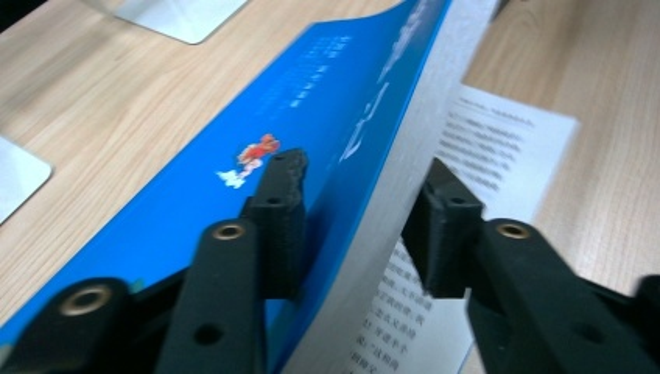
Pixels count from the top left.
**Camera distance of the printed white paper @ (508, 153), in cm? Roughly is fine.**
19 centimeters

